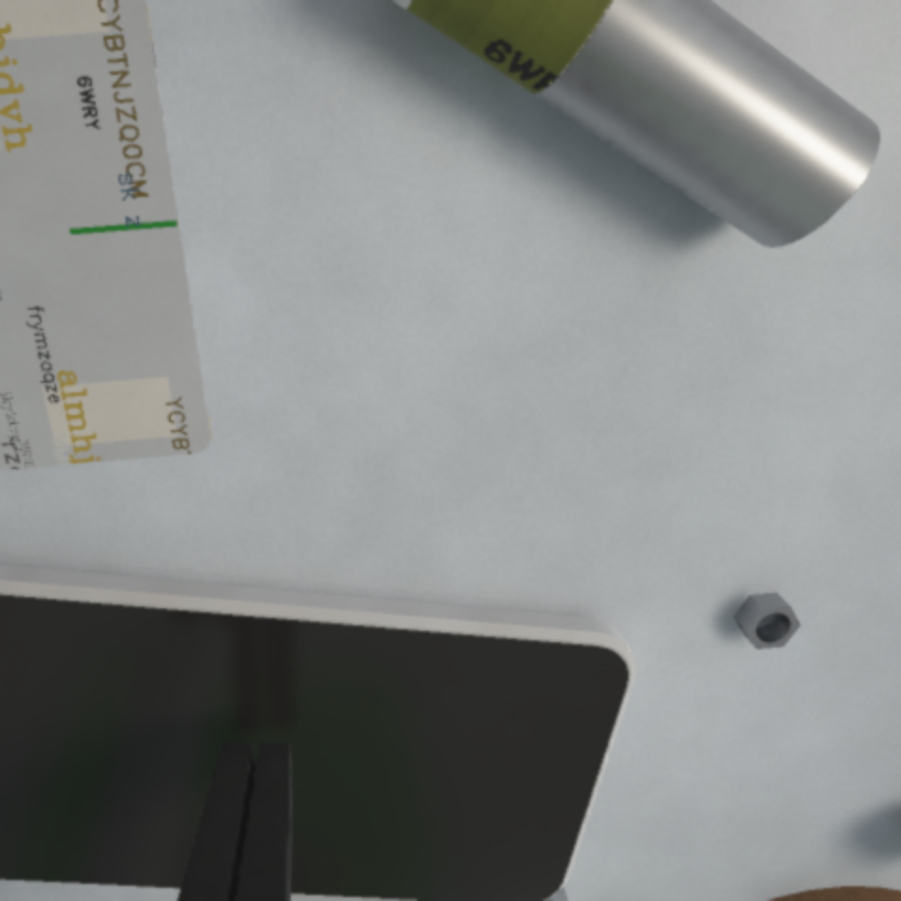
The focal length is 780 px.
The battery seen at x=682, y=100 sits 10cm from the camera.
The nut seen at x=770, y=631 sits 16cm from the camera.
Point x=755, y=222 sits 11cm from the camera.
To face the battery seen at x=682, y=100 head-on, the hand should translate 6cm to the right and 11cm up.
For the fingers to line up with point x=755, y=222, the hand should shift 8cm to the right.
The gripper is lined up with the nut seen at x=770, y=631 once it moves 10cm to the right and 2cm up.
